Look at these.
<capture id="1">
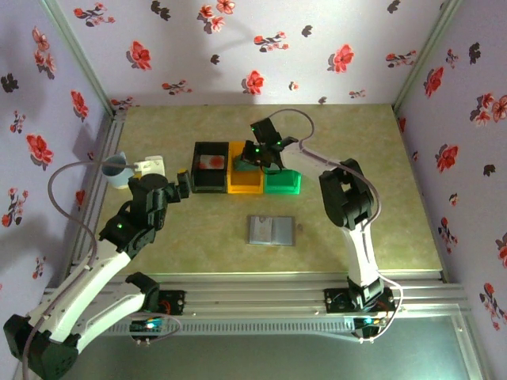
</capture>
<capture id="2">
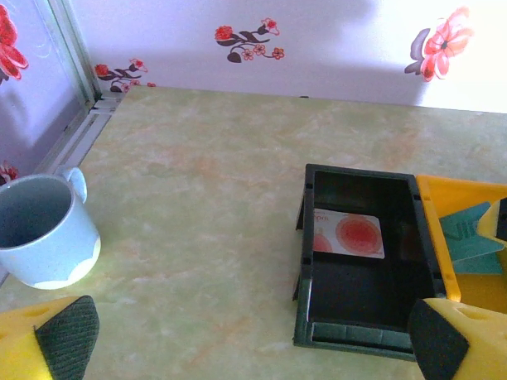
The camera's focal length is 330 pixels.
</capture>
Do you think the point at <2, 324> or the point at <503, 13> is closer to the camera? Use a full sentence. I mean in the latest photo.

Of the point at <2, 324> and the point at <503, 13>, nearest the camera position is the point at <2, 324>.

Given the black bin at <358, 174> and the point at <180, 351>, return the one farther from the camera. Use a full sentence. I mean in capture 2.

Given the black bin at <358, 174> and the point at <180, 351>, the farther one from the lens is the black bin at <358, 174>.

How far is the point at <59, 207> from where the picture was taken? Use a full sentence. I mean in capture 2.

Relative to the camera, the point at <59, 207> sits at a depth of 33.9 cm.

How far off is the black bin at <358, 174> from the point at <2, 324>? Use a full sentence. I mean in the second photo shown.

Measured in 3D, the distance from the point at <2, 324> to the black bin at <358, 174> is 33.7 cm.

